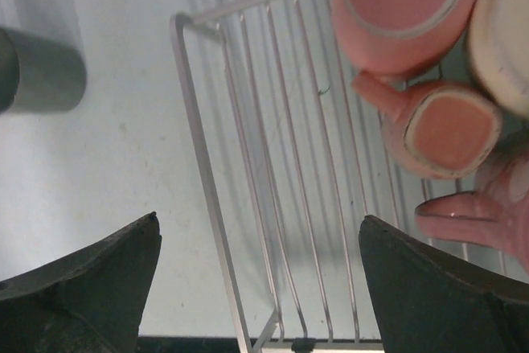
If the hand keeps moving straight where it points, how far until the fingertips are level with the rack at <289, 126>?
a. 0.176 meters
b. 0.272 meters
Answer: a
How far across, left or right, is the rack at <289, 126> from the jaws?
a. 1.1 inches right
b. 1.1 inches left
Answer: a
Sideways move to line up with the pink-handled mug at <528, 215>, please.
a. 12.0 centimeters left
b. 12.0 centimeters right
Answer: b
